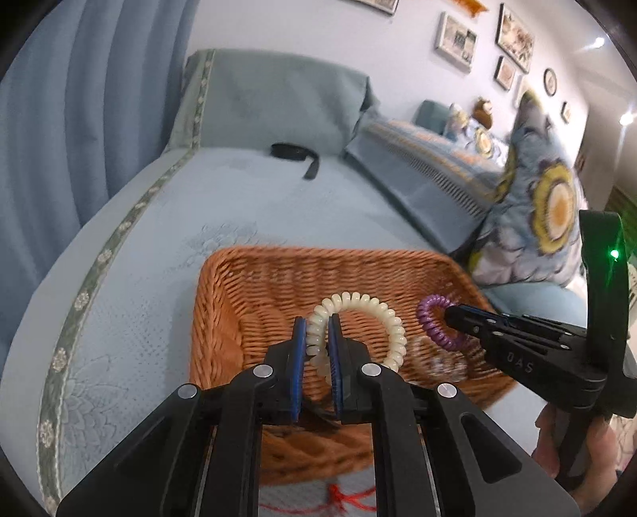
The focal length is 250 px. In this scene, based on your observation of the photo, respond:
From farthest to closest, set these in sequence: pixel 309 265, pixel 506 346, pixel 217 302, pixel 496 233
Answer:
pixel 496 233 → pixel 309 265 → pixel 217 302 → pixel 506 346

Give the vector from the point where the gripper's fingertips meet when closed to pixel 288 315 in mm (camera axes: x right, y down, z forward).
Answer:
(-29, 17, 107)

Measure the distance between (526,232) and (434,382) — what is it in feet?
1.04

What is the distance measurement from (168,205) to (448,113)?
127.3 cm

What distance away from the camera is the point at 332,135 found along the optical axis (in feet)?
3.04

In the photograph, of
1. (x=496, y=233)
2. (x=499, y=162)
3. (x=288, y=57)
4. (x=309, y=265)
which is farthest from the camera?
(x=499, y=162)

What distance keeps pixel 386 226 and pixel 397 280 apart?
250mm

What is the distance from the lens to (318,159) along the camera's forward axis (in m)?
0.84

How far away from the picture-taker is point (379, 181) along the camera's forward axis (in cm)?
74.6

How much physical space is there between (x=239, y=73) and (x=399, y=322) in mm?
1043

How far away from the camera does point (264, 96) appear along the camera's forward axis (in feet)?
2.58

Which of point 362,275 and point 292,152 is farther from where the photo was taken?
point 292,152

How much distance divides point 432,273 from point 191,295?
289mm

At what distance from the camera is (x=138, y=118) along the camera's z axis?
0.48m

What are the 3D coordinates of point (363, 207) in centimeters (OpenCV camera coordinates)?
(10.5, -13.0, 55.5)

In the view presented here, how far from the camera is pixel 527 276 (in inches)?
13.32

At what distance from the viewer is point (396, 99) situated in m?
1.05

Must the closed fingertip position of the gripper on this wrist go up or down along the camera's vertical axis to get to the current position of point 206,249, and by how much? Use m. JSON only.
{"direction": "up", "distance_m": 0.053}

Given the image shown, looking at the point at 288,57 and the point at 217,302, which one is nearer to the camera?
the point at 217,302

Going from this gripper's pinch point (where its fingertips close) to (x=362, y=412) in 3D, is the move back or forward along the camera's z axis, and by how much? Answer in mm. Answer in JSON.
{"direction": "back", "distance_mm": 67}

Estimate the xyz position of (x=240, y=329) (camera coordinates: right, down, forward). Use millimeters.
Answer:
(-71, 61, 211)

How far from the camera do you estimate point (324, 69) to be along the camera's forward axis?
2.592ft

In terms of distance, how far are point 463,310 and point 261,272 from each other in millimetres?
184

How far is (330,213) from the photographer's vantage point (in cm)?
47.7

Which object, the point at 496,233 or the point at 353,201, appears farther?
the point at 353,201

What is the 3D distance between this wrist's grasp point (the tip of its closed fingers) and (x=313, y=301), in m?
0.12

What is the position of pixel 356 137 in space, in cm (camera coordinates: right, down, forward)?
(16.1, -52.9, 92.1)
